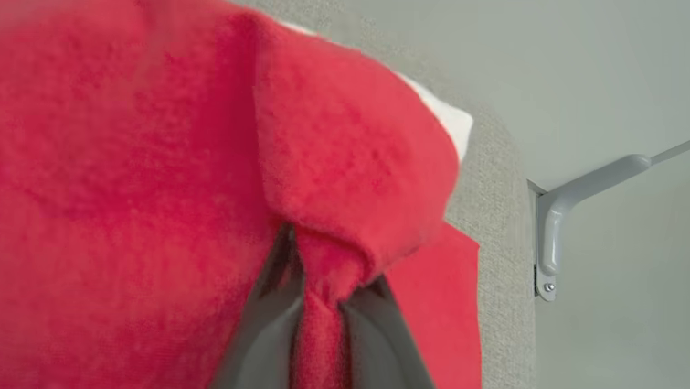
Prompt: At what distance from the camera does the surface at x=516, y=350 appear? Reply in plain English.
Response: It's about 0.270 metres away.

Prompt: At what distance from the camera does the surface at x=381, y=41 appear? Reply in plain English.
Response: It's about 0.318 metres away.

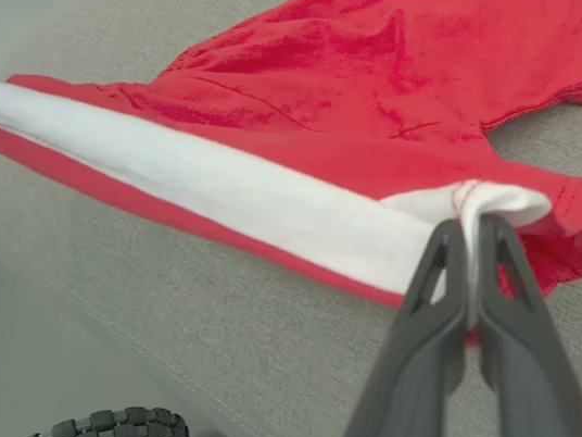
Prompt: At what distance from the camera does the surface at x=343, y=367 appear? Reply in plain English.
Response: It's about 0.304 metres away.

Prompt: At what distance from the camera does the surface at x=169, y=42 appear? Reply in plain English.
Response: It's about 0.517 metres away.

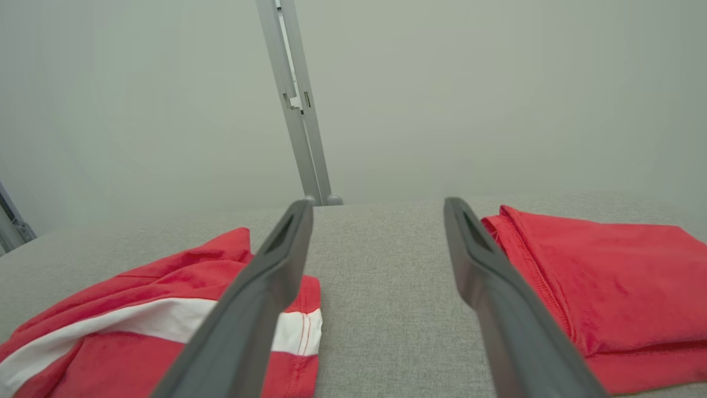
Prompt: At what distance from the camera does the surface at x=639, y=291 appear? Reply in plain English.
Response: It's about 0.237 metres away.

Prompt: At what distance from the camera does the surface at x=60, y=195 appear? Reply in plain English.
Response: It's about 1.030 metres away.

